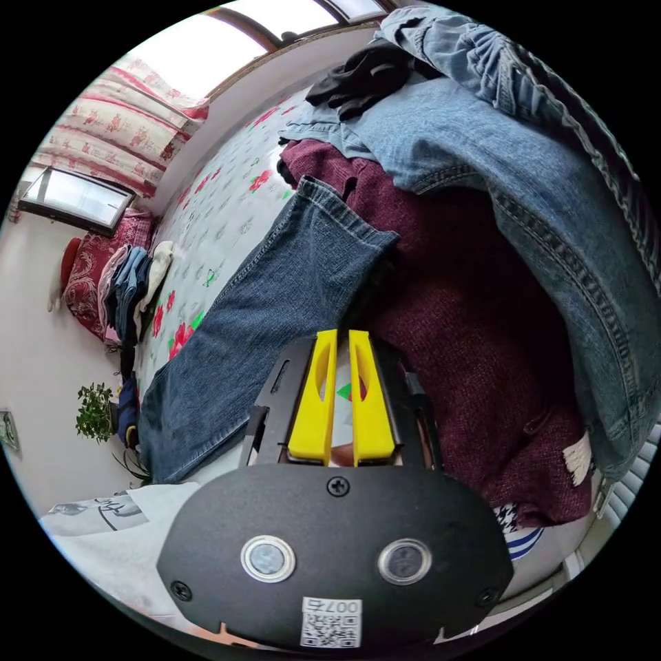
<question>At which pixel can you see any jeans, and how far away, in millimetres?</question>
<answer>(275, 296), 279 millimeters</answer>
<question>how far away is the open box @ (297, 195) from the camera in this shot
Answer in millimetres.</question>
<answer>Not in view</answer>
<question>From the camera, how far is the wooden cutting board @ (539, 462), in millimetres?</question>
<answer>Not visible</answer>
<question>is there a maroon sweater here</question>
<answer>Yep</answer>
